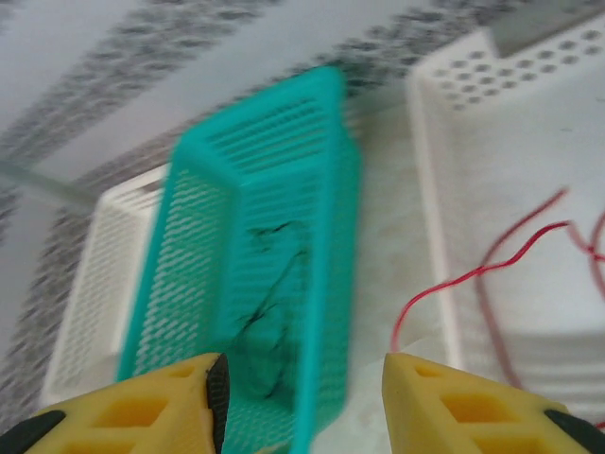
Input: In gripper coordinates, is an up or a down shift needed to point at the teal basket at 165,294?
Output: down
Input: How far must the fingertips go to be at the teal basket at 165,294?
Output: approx. 38.4 centimetres
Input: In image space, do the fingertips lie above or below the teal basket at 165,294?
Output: below
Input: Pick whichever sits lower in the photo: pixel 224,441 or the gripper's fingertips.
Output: pixel 224,441
